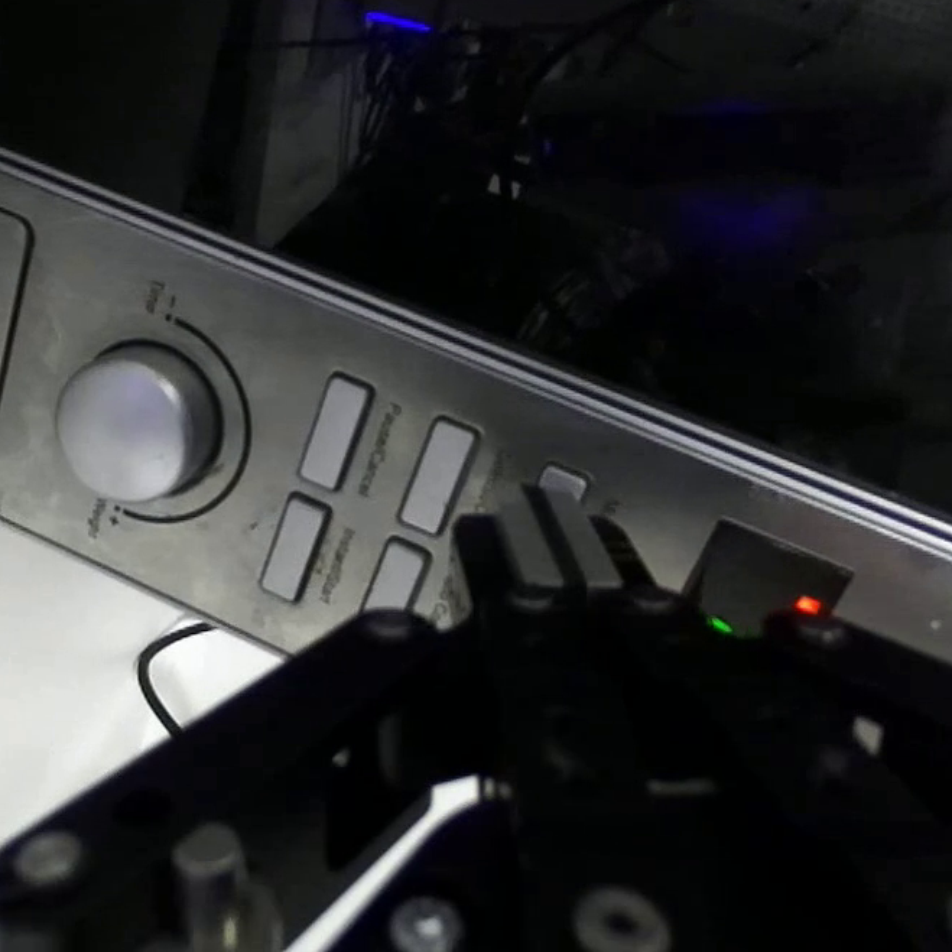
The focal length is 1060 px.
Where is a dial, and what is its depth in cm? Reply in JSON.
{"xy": [135, 426], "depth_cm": 20.8}
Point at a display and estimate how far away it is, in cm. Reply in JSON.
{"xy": [762, 571], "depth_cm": 18.7}
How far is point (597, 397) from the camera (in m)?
0.19
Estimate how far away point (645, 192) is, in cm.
17.7
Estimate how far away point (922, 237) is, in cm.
16.5
